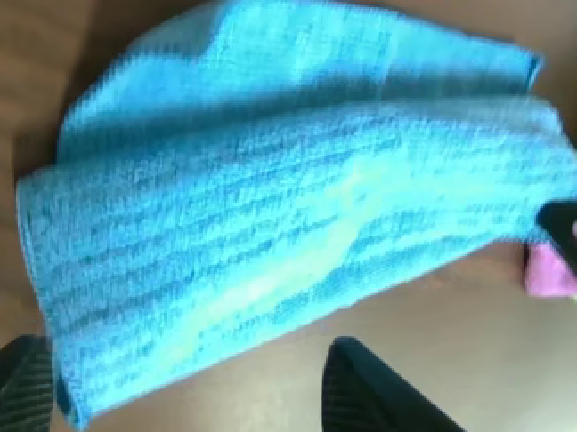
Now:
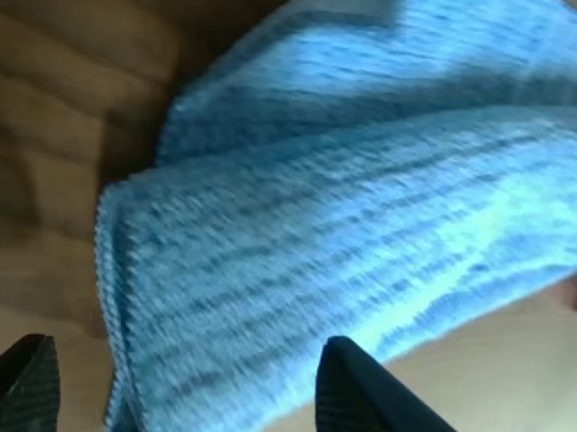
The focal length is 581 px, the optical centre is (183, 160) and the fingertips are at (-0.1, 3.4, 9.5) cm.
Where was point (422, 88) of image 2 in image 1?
[284, 93]
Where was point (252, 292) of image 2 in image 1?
[131, 249]
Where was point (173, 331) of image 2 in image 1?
[75, 283]
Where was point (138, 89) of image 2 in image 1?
[36, 114]
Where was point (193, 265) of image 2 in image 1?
[80, 227]
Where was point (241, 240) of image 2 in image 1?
[117, 209]
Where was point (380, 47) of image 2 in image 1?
[232, 66]
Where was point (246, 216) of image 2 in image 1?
[120, 191]
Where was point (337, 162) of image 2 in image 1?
[196, 150]
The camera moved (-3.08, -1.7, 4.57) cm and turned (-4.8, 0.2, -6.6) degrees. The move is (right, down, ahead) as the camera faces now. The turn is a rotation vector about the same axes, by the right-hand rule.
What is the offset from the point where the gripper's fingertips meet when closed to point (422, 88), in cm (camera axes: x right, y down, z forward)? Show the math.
In image 1: (284, 93)
Lens distortion: small
Corrected for the turn = (284, 93) rotated by (4.8, -0.2, 6.6) degrees = (293, 55)
Parallax in x = 293 − 422 = -129 px
Pixels from centre = 293 − 183 = 110 px
Depth = (focal length × move right − pixels from centre × move ahead) ÷ parallax = (581 × (-3.08) − 110 × 4.57) ÷ (-129) = (-1789.48 − 502.7) ÷ (-129) = -2292.18 ÷ (-129) = 17.8 cm
Right of the camera = (x − centre x) × depth ÷ focal length = (422 − 183) × 17.8 ÷ 581 = 7.3 cm
Down from the camera = (y − centre y) × depth ÷ focal length = (88 − 160) × 17.8 ÷ 581 = -2.2 cm
Offset = (right, down, depth) − fingertips = (7.3, -2.2, 17.8) − (-0.1, 3.4, 9.5) = (7.4, -5.6, 8.3) cm
Would the fingertips close on that exact spot? no
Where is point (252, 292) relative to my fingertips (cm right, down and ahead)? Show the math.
In image 1: (131, 249)
Lens distortion: small
Corrected for the turn = (131, 249) rotated by (4.8, -0.2, 6.6) degrees = (122, 193)
Parallax in x = 122 − 252 = -130 px
Pixels from centre = 122 − 183 = -61 px
Depth = (focal length × move right − pixels from centre × move ahead) ÷ parallax = (581 × (-3.08) − (-61) × 4.57) ÷ (-130) = (-1789.48 − (-278.77)) ÷ (-130) = -1510.71 ÷ (-130) = 11.6 cm
Right of the camera = (x − centre x) × depth ÷ focal length = (252 − 183) × 11.6 ÷ 581 = 1.4 cm
Down from the camera = (y − centre y) × depth ÷ focal length = (292 − 160) × 11.6 ÷ 581 = 2.6 cm
Offset = (right, down, depth) − fingertips = (1.4, 2.6, 11.6) − (-0.1, 3.4, 9.5) = (1.5, -0.8, 2.1) cm
Would the fingertips close on that exact spot? no
